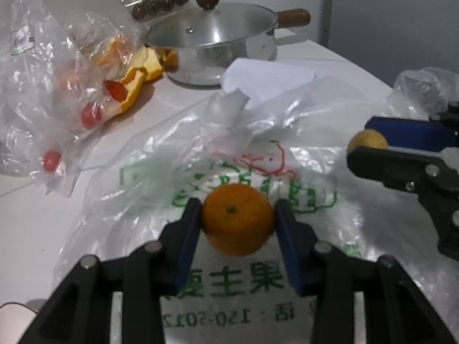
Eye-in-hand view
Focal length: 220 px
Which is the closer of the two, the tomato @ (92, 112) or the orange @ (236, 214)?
orange
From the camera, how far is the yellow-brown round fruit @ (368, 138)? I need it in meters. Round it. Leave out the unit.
0.11
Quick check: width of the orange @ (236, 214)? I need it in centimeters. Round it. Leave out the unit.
4
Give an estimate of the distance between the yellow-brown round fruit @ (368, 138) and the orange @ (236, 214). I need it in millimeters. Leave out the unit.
83
